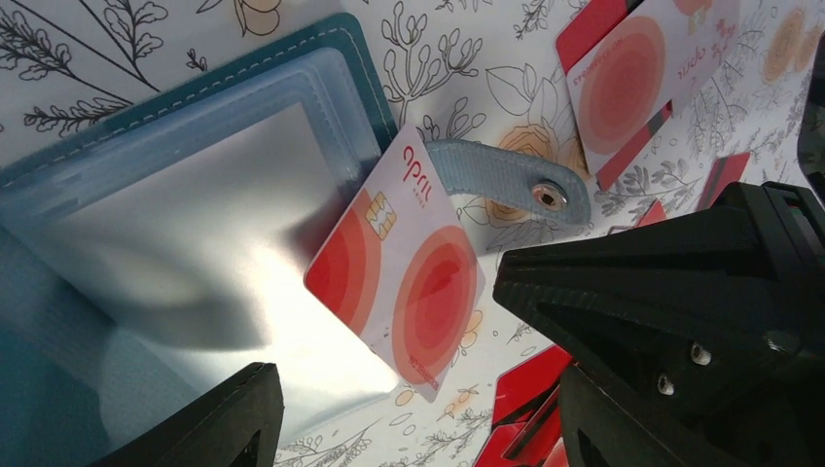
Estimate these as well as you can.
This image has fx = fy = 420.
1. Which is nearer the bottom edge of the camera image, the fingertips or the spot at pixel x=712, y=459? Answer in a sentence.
The spot at pixel x=712, y=459 is nearer the bottom of the camera image than the fingertips.
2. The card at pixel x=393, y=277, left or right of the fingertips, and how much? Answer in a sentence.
In the left-right direction, the card at pixel x=393, y=277 is displaced from the claw by 0.3 inches left.
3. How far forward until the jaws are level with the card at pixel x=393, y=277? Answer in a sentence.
Projected onto the approach axis, the distance from the fingertips to the card at pixel x=393, y=277 comes to 1.2 inches.
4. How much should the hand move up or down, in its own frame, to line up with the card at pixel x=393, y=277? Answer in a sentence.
Seen from the wrist camera, the card at pixel x=393, y=277 sits off the gripper axis vertically, at 0.4 inches up.
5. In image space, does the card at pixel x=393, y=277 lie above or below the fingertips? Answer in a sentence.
The card at pixel x=393, y=277 appears above the fingertips in the shot.
